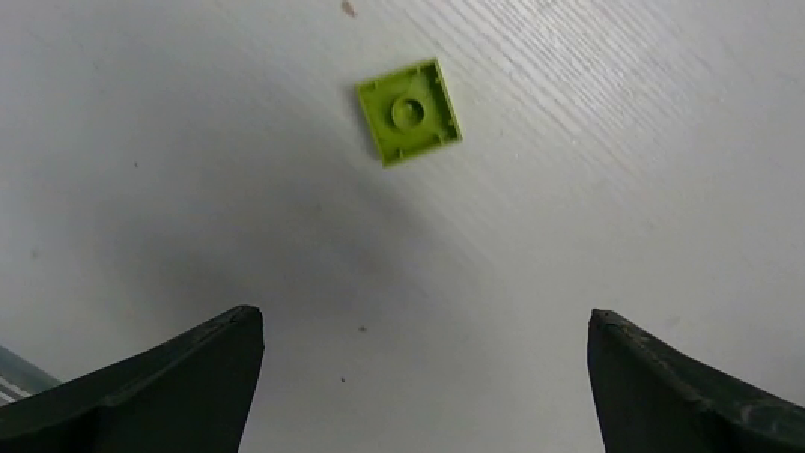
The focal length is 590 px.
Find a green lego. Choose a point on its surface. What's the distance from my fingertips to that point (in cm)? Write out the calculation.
Where the fingertips would meet: at (421, 322), depth ≈ 14.9 cm
Green lego: at (405, 103), depth ≈ 22.2 cm
Forward = object depth - fingertip depth = 22.2 - 14.9 = 7.3 cm
Right of the fingertips ≈ -0.9 cm
Down from the fingertips ≈ -7.4 cm
Distance = sqrt(forward^2 + right^2 + down^2) = sqrt(7.3^2 + (-0.9)^2 + (-7.4)^2) = 10.4 cm
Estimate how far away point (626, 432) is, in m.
0.117
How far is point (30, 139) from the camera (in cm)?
22.8
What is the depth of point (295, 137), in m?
0.237
